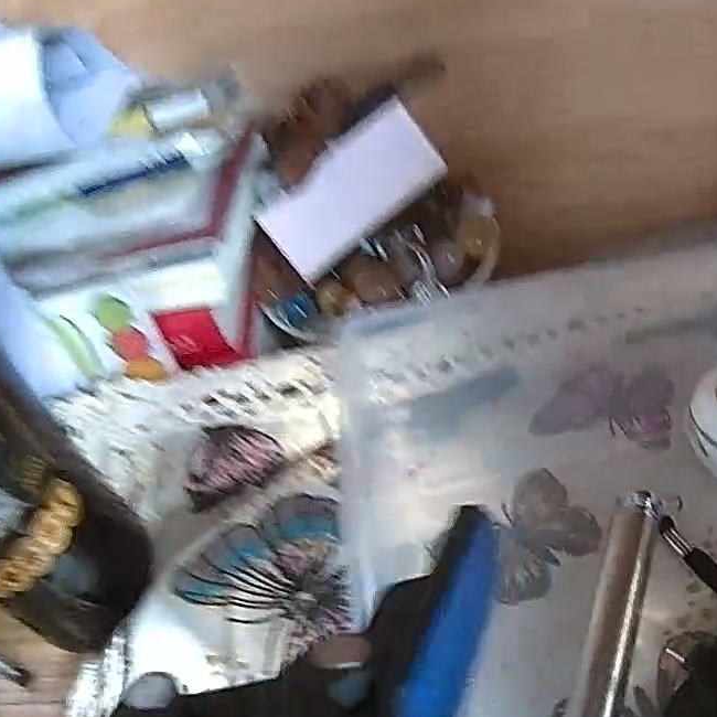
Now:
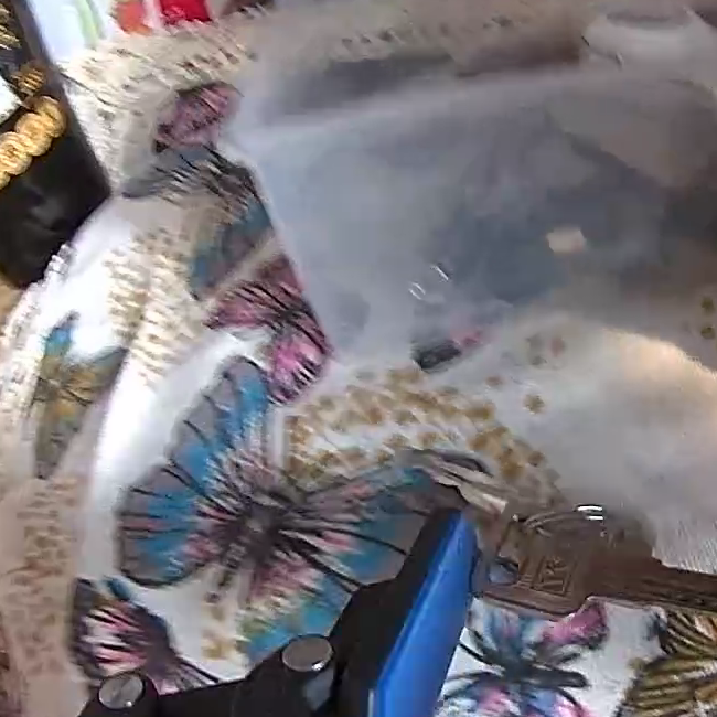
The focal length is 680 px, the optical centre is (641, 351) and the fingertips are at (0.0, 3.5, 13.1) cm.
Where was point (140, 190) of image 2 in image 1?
[195, 589]
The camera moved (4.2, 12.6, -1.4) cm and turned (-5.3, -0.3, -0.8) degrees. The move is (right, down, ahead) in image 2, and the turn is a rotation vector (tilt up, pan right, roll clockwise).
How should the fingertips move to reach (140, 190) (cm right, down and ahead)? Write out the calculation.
In image 1: (195, 589)
Lens distortion: too large to triangulate
Depth by eye ≈ 20.7 cm
Right of the camera ≈ -19.6 cm
Down from the camera ≈ -6.3 cm
From the fingertips = (right, down, depth) - fingertips = (-19.6, -6.3, 20.7) - (0.0, 3.5, 13.1) = (-19.6, -9.8, 7.6) cm
Would closing now pinch that exact spot? no
